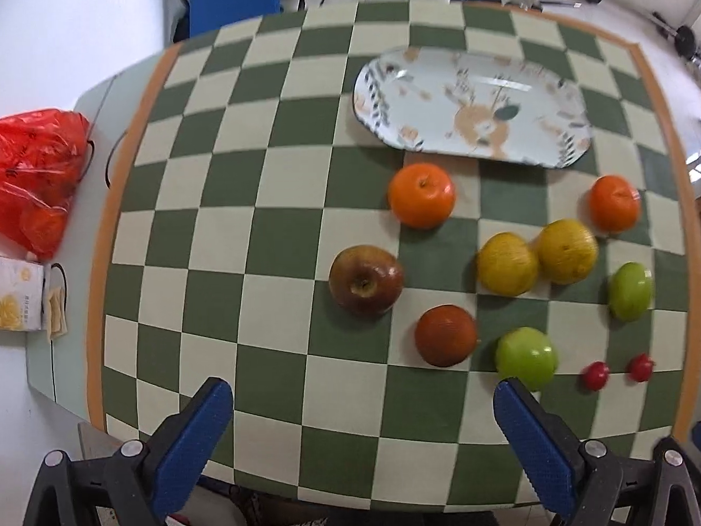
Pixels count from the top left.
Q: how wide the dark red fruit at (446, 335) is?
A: Around 5.2 cm
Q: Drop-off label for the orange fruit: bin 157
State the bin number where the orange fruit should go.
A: Bin 157
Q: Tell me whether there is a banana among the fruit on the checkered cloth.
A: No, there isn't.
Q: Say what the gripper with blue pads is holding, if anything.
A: The gripper is open and holding nothing.
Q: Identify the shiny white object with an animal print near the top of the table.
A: It is a serving plate or tray.
